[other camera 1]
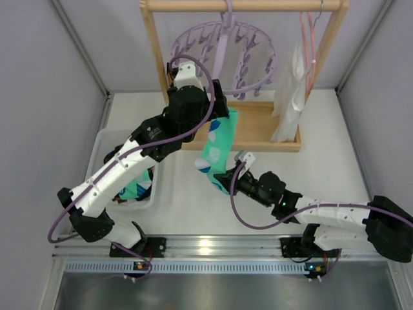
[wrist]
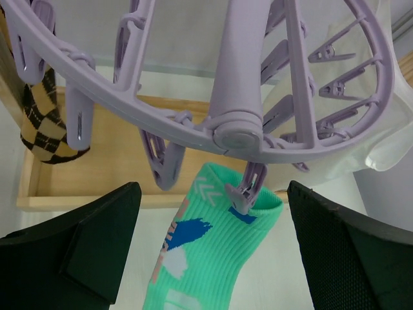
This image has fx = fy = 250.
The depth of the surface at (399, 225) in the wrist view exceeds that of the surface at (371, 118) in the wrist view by four hundred sixty-nine millimetres.
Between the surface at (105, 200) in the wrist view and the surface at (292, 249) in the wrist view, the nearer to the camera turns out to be the surface at (105, 200) in the wrist view.
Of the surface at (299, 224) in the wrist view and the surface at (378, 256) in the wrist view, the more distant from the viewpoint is the surface at (299, 224) in the wrist view.
